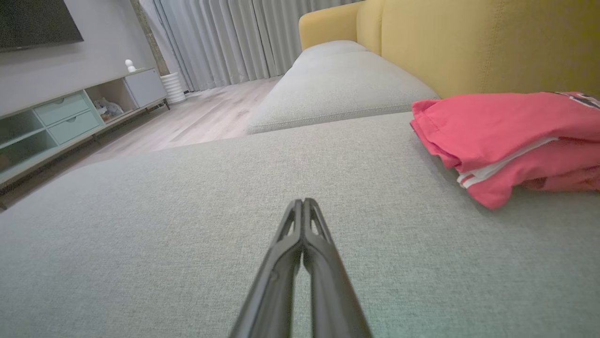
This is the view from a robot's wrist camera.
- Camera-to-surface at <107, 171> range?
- Around 44 centimetres
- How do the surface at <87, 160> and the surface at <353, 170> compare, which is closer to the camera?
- The surface at <353, 170>
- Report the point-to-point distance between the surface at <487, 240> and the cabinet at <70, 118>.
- Around 251 centimetres
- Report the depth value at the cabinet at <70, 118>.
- Around 170 centimetres
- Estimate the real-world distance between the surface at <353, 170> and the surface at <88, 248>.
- Around 31 centimetres
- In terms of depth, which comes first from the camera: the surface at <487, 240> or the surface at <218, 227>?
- The surface at <487, 240>
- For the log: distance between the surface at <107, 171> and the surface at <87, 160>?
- Around 186 centimetres
